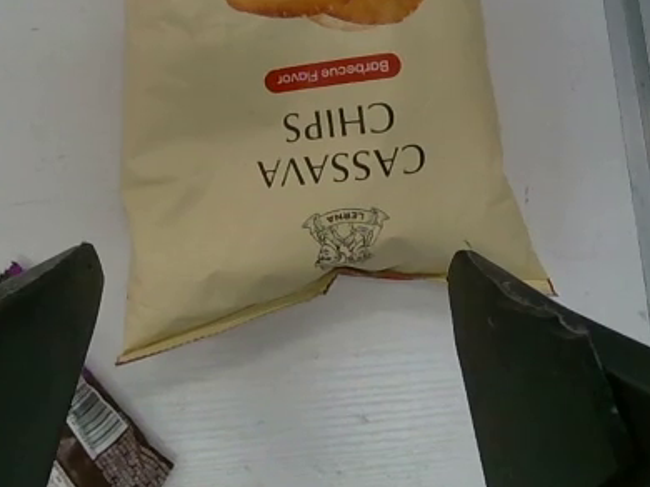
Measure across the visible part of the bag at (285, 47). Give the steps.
True size ≈ 14.1 cm
Edges: (125, 67), (482, 24)
Size in pixels = sqrt((482 - 125)^2 + (67 - 24)^2) = 360 px
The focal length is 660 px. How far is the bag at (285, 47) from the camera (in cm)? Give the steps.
Depth = focal length * true size / size in pixels = 660 * 14.1 / 360 = 25.9 cm
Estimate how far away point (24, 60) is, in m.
0.318
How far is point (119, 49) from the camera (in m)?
0.320
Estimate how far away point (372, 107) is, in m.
0.239
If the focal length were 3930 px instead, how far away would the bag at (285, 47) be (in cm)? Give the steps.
Depth = focal length * true size / size in pixels = 3930 * 14.1 / 360 = 153.9 cm
